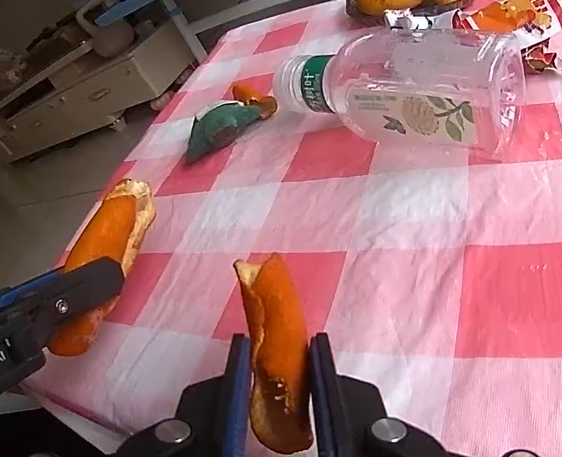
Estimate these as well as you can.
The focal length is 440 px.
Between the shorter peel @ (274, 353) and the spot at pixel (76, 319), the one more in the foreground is the shorter peel @ (274, 353).
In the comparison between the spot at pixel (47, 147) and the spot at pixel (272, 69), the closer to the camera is the spot at pixel (272, 69).
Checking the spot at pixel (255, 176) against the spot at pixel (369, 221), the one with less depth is the spot at pixel (369, 221).
